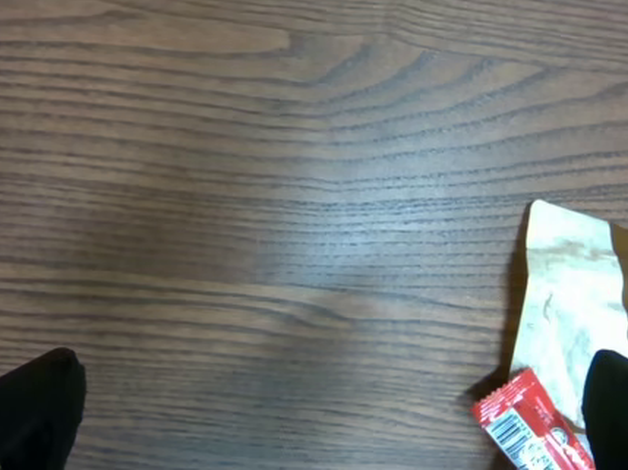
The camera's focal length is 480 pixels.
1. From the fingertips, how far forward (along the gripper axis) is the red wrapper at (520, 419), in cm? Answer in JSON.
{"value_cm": 7.7}
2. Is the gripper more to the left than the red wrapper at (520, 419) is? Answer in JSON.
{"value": true}
